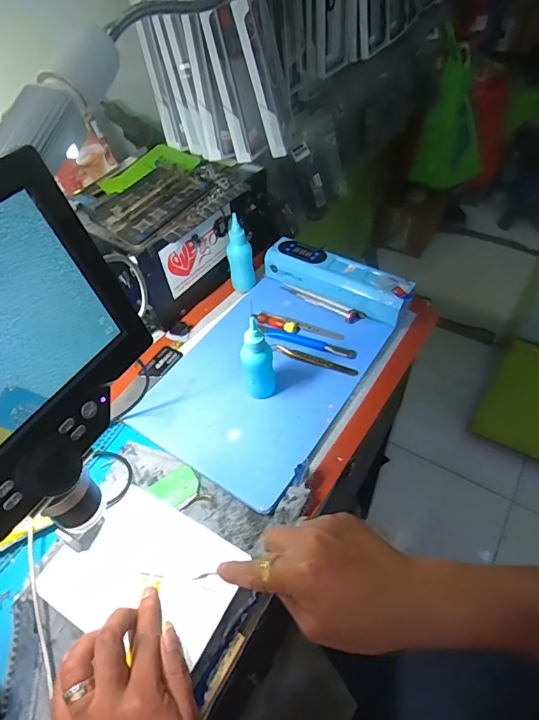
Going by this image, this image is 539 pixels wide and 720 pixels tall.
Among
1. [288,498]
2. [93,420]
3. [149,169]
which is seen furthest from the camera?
[149,169]

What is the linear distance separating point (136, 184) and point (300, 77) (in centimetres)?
52.0

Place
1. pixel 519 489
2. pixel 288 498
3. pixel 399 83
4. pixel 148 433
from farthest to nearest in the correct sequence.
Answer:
pixel 519 489
pixel 399 83
pixel 148 433
pixel 288 498

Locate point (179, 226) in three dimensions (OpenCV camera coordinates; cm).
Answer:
(-11.0, -16.3, 53.0)

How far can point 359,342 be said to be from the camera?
556 mm

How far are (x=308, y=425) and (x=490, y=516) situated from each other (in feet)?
3.44

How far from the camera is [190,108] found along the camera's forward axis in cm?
59.8

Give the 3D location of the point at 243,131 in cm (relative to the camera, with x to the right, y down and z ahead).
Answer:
(-3.6, -31.7, 60.4)

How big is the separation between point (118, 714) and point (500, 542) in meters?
1.26

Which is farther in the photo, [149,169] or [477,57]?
[477,57]

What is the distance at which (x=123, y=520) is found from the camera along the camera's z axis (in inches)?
16.81

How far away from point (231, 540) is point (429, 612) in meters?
0.19

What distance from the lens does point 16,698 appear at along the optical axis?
350 mm

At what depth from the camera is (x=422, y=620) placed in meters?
0.29

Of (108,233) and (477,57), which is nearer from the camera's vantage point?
(108,233)

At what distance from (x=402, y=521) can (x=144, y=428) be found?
1087mm

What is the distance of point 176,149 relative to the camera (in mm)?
630

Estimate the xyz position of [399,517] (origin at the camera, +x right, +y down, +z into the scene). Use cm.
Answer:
(40.2, 48.6, 134.4)

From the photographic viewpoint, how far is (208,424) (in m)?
0.50

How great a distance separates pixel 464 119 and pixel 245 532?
57.54 inches

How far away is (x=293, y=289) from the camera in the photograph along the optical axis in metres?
0.63

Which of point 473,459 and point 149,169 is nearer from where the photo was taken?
point 149,169

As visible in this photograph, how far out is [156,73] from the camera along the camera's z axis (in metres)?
0.59
